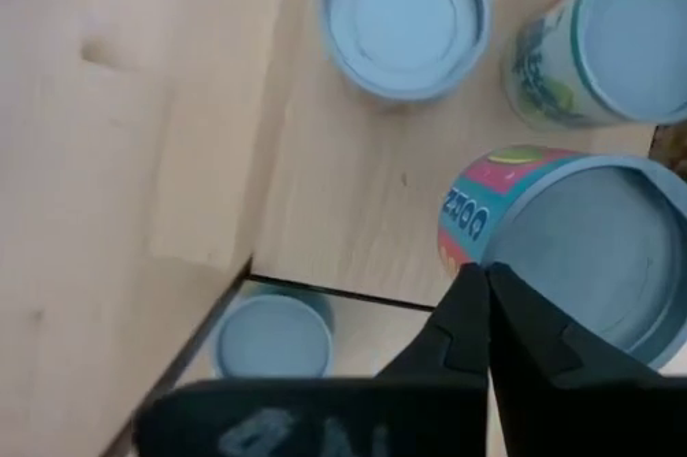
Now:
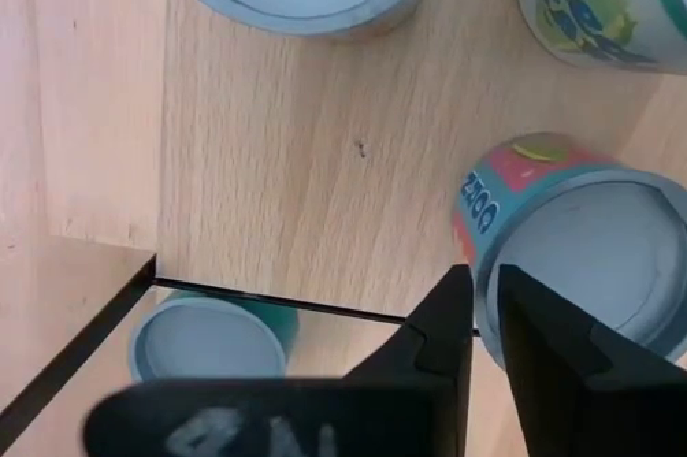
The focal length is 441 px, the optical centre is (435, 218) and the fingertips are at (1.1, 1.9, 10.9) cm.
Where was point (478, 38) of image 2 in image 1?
[479, 115]
